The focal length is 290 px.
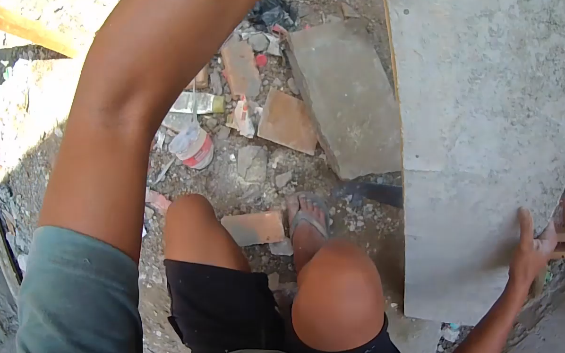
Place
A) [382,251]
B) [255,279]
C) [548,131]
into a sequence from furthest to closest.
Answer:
[382,251] > [255,279] > [548,131]

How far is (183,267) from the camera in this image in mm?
496

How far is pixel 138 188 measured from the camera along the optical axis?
17.0cm

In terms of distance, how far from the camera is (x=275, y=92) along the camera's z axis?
0.689 metres

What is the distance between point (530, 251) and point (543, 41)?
11.32 inches

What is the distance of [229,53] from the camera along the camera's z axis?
0.658 metres

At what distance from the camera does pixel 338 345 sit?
11.55 inches

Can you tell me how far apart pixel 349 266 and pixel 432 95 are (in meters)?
0.205

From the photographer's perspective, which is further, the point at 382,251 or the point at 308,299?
the point at 382,251

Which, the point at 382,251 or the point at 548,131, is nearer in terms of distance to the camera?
the point at 548,131

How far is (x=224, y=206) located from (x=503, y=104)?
2.163ft

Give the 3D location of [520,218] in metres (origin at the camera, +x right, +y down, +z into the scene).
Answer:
(0.327, 0.068, 0.304)

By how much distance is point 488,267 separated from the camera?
1.420 ft

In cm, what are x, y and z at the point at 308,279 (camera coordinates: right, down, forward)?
(2.7, 11.6, 31.3)

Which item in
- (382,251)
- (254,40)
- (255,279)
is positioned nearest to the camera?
(255,279)

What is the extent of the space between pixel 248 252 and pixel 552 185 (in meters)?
0.696

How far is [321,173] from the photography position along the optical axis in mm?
746

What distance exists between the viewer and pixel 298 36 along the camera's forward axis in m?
0.642

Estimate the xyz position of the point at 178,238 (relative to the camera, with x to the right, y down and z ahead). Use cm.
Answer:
(-19.0, 11.3, 49.6)

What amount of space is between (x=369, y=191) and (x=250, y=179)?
31.6 centimetres

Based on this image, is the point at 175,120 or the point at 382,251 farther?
the point at 382,251

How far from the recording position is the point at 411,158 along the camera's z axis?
0.347 meters

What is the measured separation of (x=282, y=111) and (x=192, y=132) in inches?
9.03
